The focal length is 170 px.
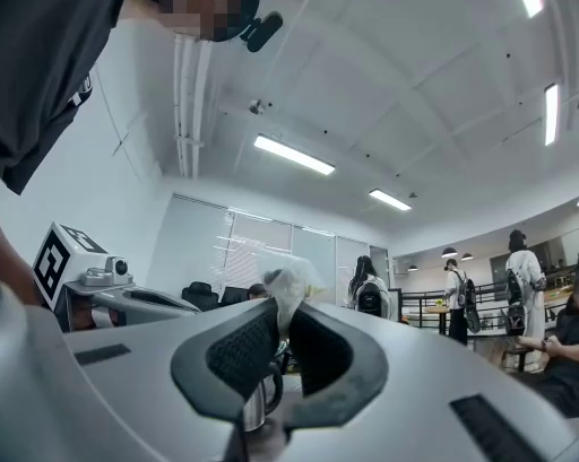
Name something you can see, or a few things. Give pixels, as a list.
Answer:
- kettle [258, 398]
- tea bag [287, 285]

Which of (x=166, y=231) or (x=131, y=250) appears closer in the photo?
(x=131, y=250)

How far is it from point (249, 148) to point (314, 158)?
146.0 centimetres

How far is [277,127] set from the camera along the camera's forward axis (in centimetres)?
255.2

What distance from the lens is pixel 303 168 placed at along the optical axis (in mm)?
3607

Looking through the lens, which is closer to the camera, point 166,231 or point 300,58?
point 300,58

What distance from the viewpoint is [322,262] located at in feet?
11.206

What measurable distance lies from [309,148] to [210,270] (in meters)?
2.814

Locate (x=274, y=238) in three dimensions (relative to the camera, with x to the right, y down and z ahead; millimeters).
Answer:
(-277, 145, 3089)

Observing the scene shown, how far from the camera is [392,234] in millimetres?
4553

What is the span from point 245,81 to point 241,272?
296.1 cm

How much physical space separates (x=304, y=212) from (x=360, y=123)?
2004mm

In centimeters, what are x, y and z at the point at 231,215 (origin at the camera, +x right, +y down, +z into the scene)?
(-100.8, -26.7, 285.8)

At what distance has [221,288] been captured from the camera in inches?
98.16

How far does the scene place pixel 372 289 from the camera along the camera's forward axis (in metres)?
1.639

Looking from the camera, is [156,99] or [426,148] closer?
[156,99]

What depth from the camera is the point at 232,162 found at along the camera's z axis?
308.8cm

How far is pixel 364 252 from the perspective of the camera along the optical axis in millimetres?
4040
